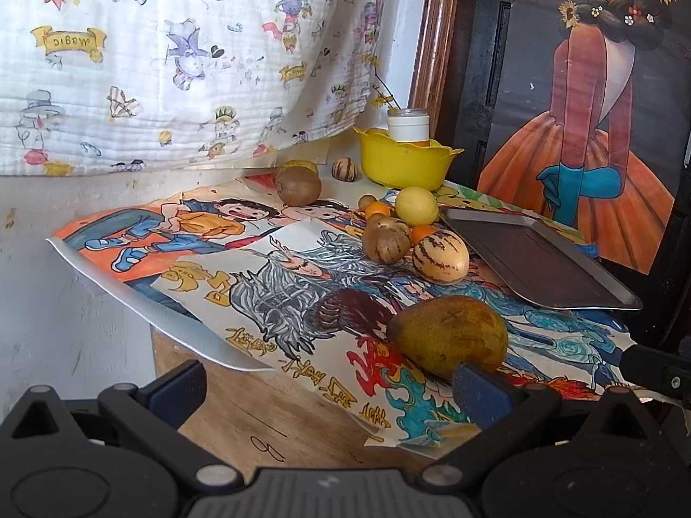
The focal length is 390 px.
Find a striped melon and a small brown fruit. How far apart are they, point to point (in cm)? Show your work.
Striped melon: pixel (440, 255), depth ≈ 33.7 cm
Small brown fruit: pixel (299, 185), depth ≈ 50.3 cm
Gap across the image ≈ 17.2 cm
Depth gap = 50.3 - 33.7 = 16.6 cm
Distance = √(gap across the image² + depth gap²) = √(17.2² + 16.6²) = 23.9 cm
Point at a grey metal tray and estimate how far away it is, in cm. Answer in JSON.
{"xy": [544, 269], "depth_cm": 44.3}
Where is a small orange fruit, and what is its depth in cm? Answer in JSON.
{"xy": [376, 206], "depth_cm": 48.2}
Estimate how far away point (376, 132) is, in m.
0.725
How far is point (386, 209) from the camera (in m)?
0.484
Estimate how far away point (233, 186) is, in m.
0.519
